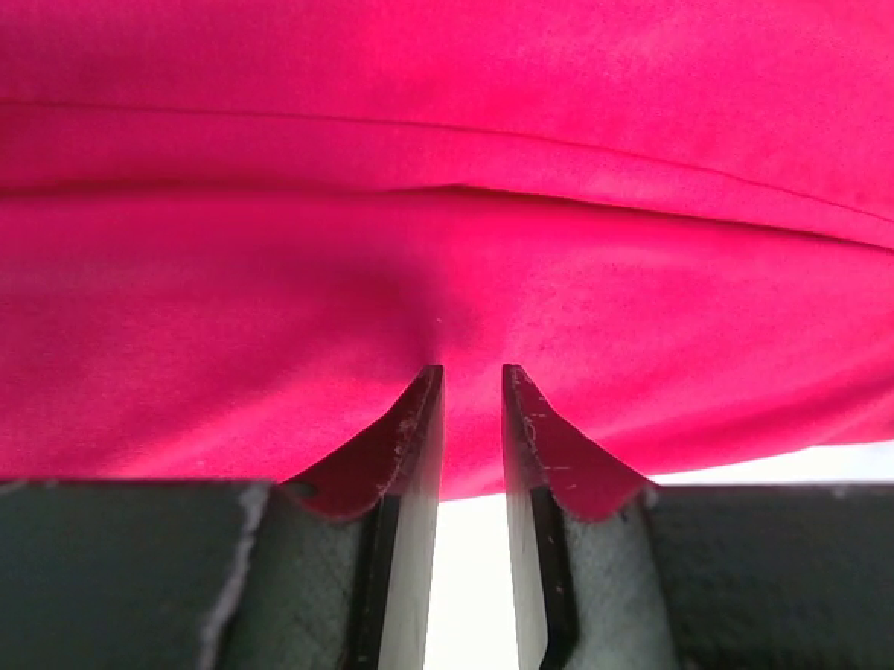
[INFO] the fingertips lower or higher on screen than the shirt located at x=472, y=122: lower
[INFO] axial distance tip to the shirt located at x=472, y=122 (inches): 1.0
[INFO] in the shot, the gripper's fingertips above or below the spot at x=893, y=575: above
